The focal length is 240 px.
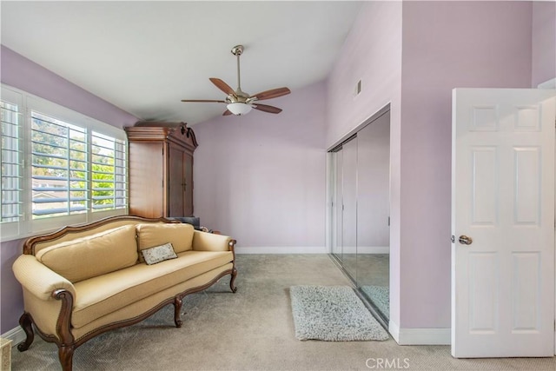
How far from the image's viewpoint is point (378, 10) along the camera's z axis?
2.37 metres

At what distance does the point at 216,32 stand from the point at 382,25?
157 centimetres

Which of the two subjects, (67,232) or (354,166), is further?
(354,166)

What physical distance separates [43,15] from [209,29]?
47.2 inches

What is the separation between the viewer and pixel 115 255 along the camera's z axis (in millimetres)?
2359

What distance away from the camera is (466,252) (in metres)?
1.83

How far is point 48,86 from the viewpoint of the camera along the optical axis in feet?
7.43

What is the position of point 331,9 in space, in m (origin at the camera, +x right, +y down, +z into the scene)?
(0.59, -1.94, 2.71)

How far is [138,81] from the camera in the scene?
281 cm

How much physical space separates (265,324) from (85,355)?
4.59 feet

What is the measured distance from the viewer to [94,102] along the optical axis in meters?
2.86

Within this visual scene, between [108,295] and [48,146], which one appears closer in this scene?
[108,295]

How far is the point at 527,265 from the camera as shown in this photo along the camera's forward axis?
72.2 inches

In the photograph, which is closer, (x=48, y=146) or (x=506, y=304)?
(x=506, y=304)

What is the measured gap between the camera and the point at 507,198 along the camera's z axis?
1.83 m

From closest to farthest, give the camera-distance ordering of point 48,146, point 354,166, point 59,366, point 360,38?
point 59,366 → point 48,146 → point 360,38 → point 354,166

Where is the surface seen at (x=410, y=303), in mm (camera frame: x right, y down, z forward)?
(1070, 955, 1976)

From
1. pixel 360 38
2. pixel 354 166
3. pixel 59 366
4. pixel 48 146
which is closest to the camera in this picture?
pixel 59 366

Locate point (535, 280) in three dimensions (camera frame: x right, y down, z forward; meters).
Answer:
(1.93, 0.71, 1.83)

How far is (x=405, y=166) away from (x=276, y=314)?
1.85m

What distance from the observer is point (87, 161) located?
8.89 feet

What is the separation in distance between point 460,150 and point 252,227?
371cm

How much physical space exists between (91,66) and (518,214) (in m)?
3.88
